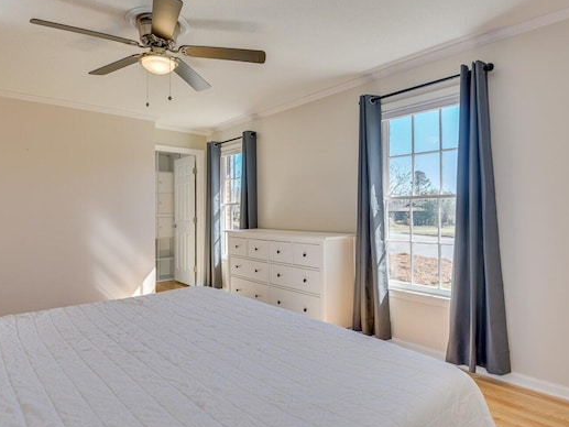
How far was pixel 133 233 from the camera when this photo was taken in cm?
459

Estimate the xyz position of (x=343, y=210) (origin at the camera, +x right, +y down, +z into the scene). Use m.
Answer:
(0.60, -0.03, 3.61)

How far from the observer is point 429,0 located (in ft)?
6.99

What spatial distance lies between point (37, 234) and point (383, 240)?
3.62 meters

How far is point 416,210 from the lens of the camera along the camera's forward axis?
10.1 ft

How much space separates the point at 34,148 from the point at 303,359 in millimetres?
3986

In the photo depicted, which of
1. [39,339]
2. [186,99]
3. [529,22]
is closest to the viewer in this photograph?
[39,339]

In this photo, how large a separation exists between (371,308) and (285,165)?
1.95 m

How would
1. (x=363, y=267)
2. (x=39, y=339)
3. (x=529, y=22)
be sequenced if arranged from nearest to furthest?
(x=39, y=339), (x=529, y=22), (x=363, y=267)

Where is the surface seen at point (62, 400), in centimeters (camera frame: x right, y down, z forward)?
(-66, 55, 107)

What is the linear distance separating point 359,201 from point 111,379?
250 centimetres

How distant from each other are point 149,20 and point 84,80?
1.56m

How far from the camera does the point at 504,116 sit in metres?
2.54

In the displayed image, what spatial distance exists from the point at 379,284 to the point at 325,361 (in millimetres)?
1917

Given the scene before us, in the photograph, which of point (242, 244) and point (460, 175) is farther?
point (242, 244)

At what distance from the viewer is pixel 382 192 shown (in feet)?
10.5

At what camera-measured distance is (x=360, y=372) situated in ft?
3.98

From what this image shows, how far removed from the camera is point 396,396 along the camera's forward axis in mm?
1056

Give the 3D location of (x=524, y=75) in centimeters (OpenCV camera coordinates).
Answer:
(165, -95, 245)

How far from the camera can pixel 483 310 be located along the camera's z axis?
2.54 m

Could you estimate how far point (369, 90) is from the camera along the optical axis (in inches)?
133

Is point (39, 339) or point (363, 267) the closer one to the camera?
point (39, 339)

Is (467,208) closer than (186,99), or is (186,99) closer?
(467,208)
